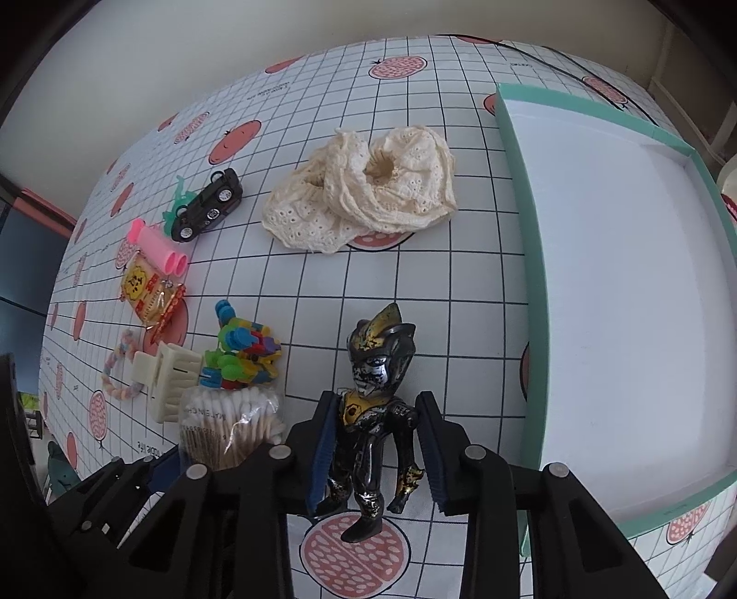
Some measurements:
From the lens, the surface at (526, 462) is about 4.4in away.
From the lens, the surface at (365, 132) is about 8.2in away.
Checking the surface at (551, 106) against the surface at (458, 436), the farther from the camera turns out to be the surface at (551, 106).
